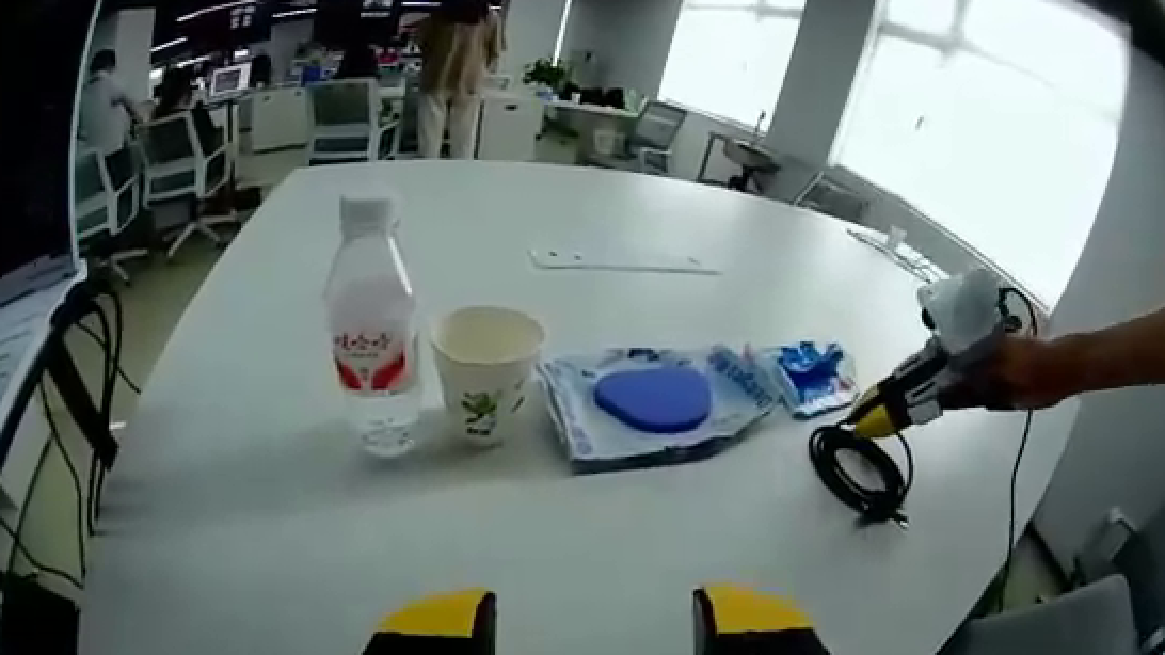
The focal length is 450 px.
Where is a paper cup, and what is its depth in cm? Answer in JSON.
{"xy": [485, 346], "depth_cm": 30.7}
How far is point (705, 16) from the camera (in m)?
3.072
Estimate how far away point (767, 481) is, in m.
0.338
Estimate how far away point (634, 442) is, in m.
0.332
